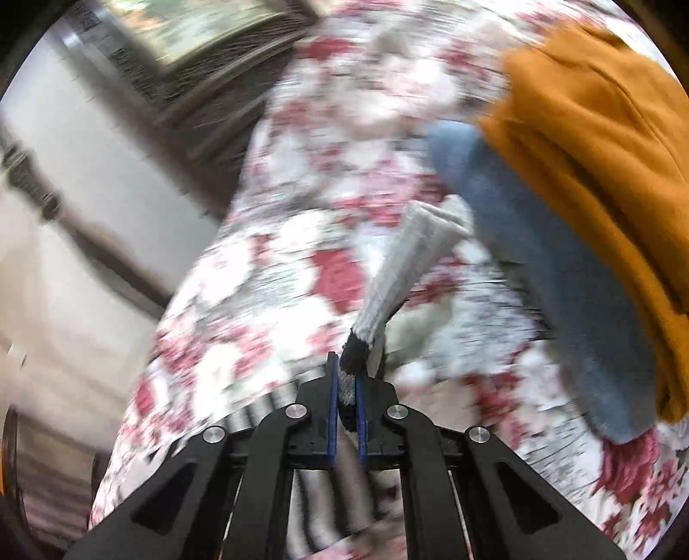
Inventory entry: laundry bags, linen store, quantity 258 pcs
### Identify whichever of the spot at pixel (492, 346) and the spot at pixel (176, 112) lies farther from the camera.
The spot at pixel (176, 112).

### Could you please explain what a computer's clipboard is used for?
It temporarily holds copied or cut data so that it can be pasted elsewhere.

### Work out whether the flowered cloth at (301, 259) or the spot at pixel (260, 213) is the more distant one.
The spot at pixel (260, 213).

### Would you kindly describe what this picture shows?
A gripper holds a grey and black piece of fabric above a floral-patterned cover, with folded orange and blue cloth items to the right and a striped item below.

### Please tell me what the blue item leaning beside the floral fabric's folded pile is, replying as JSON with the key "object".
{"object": "folded cloth"}

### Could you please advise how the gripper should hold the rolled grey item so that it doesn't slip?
Grip firmly around its middle.

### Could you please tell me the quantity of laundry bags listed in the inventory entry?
The entry lists 258 pcs of laundry bags.

